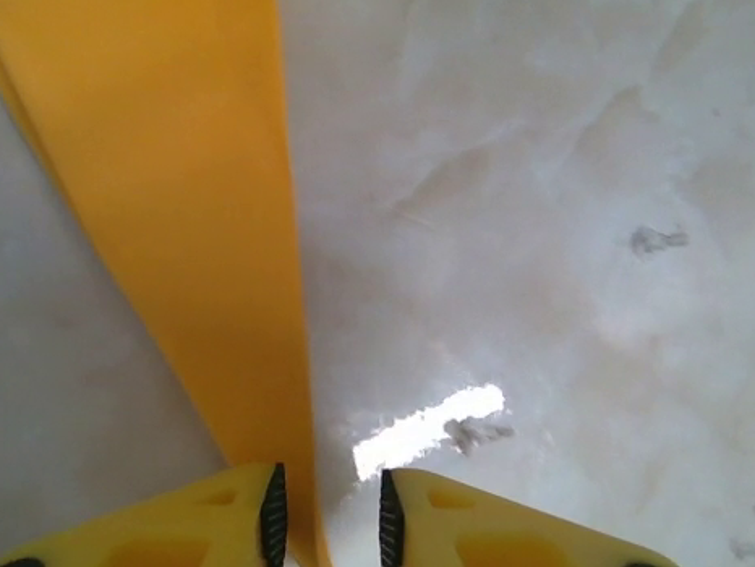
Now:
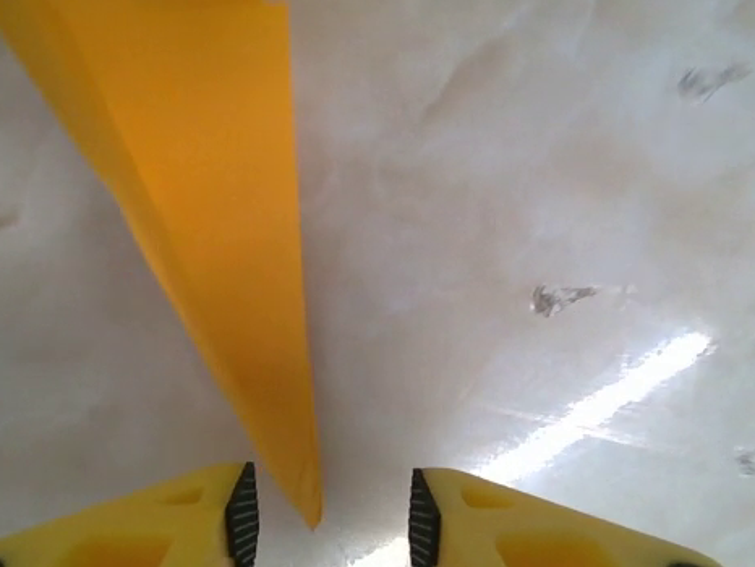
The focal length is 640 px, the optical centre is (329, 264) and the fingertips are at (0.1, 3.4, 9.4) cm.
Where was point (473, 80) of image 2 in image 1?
[449, 185]
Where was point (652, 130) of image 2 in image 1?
[598, 278]
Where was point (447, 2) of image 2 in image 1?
[440, 97]
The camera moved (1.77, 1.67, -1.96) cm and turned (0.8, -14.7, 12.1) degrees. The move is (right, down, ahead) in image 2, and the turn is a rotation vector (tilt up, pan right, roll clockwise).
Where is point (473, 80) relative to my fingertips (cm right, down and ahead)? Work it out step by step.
Match in image 1: (449, 185)
Lens distortion: small
With the camera's turn undone = (449, 185) rotated by (-0.8, 14.7, -12.1) degrees = (609, 144)
Parallax in x = 609 - 473 = 136 px
Pixels from centre = 609 - 329 = 280 px
Depth = (focal length * move right - pixels from centre * move ahead) / parallax = (640 * 1.77 - 280 * (-1.96)) / 136 = (1132.8 - (-548.8)) / 136 = 1681.6 / 136 = 12.4 cm
Right of the camera = (x - centre x) * depth / focal length = (473 - 329) * 12.4 / 640 = 2.8 cm
Down from the camera = (y - centre y) * depth / focal length = (80 - 264) * 12.4 / 640 = -3.6 cm
Offset = (right, down, depth) - fingertips = (2.8, -3.6, 12.4) - (0.1, 3.4, 9.4) = (2.7, -7.0, 3.0) cm
Would closing now pinch that exact spot? no
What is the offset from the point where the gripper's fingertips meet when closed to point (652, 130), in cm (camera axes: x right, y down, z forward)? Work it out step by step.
Match in image 1: (598, 278)
Lens distortion: small
With the camera's turn undone = (598, 278) rotated by (-0.8, 14.7, -12.1) degrees = (816, 205)
Parallax in x = 816 - 652 = 164 px
Pixels from centre = 816 - 329 = 487 px
Depth = (focal length * move right - pixels from centre * move ahead) / parallax = (640 * 1.77 - 487 * (-1.96)) / 164 = (1132.8 - (-954.52)) / 164 = 2087.32 / 164 = 12.7 cm
Right of the camera = (x - centre x) * depth / focal length = (652 - 329) * 12.7 / 640 = 6.4 cm
Down from the camera = (y - centre y) * depth / focal length = (130 - 264) * 12.7 / 640 = -2.7 cm
Offset = (right, down, depth) - fingertips = (6.4, -2.7, 12.7) - (0.1, 3.4, 9.4) = (6.3, -6.1, 3.3) cm
Would closing now pinch that exact spot? no
